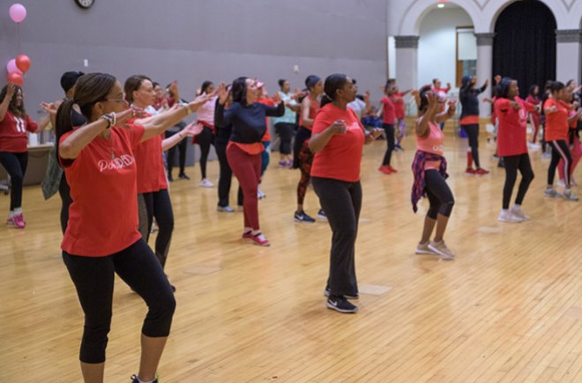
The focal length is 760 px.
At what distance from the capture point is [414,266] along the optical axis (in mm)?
6555

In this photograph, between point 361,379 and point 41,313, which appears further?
point 41,313

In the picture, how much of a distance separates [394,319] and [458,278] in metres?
1.27

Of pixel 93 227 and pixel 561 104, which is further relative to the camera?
pixel 561 104

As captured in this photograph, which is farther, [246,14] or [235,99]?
[246,14]

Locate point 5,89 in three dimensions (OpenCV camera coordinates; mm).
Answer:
(-3110, -1110, 8349)

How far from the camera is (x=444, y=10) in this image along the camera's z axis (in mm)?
24564

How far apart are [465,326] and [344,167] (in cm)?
130

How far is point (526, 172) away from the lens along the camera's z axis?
8.36 m

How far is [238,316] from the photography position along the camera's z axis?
519cm

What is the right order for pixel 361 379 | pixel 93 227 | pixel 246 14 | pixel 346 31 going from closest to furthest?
pixel 93 227 → pixel 361 379 → pixel 246 14 → pixel 346 31

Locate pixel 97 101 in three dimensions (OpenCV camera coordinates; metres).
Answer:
(-0.83, -0.39, 3.30)

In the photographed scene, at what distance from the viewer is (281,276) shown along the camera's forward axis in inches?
248

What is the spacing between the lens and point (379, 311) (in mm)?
5260

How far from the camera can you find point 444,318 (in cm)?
505

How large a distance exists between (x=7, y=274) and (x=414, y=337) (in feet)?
11.9

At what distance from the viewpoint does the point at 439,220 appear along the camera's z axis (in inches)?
267

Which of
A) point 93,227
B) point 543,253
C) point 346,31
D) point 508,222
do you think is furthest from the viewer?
point 346,31

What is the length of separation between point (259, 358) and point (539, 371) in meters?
1.52

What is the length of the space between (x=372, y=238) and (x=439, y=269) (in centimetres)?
142

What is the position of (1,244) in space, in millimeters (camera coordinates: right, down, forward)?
(-2906, 535, 7686)

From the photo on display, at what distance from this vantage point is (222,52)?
52.5ft

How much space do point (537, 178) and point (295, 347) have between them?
28.2ft
